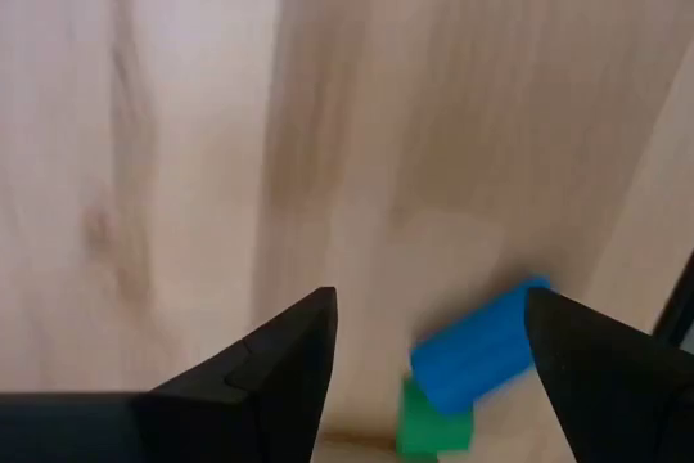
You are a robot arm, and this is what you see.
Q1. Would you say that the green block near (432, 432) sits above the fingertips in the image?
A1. No.

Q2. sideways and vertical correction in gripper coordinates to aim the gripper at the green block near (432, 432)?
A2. It's 0.8 centimetres right and 8.6 centimetres down.

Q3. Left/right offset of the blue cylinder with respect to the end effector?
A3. Should be 2.3 centimetres right.

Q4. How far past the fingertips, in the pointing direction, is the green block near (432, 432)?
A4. About 4.3 centimetres, forward only.

